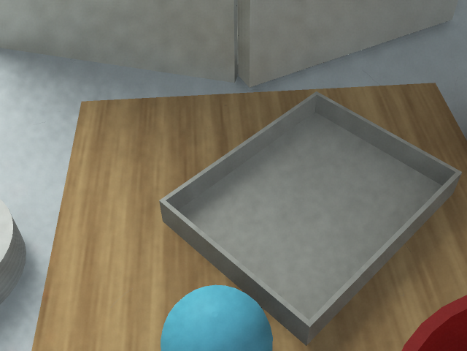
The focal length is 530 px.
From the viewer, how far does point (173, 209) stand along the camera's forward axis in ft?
0.79

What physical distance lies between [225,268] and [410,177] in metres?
0.11

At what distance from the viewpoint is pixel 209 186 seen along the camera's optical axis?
0.26 meters

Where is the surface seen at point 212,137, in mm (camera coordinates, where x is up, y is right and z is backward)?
(21, -11, -294)

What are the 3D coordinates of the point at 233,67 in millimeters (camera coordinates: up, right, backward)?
(65, 0, -322)

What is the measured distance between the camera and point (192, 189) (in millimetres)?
254

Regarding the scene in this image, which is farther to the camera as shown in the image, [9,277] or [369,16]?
[369,16]

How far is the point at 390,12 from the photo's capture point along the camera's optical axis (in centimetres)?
33.7

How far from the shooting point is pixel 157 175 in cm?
27.5

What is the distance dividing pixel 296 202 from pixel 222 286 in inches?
3.10

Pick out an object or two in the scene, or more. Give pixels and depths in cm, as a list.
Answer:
- tray (309,210): 25.4 cm

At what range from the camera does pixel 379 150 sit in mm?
281

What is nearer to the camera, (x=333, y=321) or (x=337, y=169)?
(x=333, y=321)

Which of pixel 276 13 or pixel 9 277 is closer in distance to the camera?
pixel 9 277

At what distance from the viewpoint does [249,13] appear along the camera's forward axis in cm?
28.6

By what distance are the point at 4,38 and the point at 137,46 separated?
0.10m

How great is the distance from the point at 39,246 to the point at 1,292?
0.096 feet

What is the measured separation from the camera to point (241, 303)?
0.596ft
